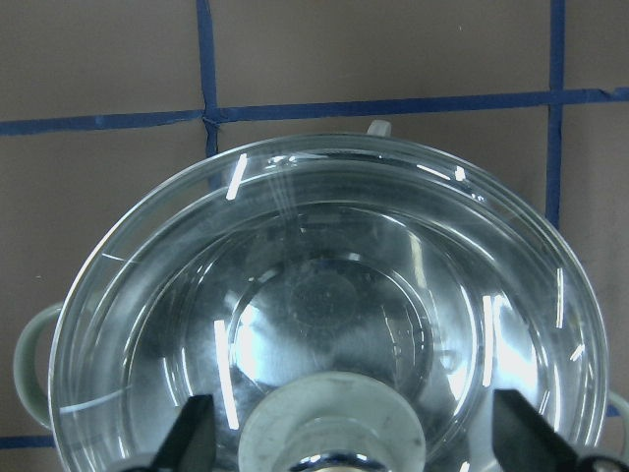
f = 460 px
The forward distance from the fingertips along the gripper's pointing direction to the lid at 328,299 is 12.7 centimetres.
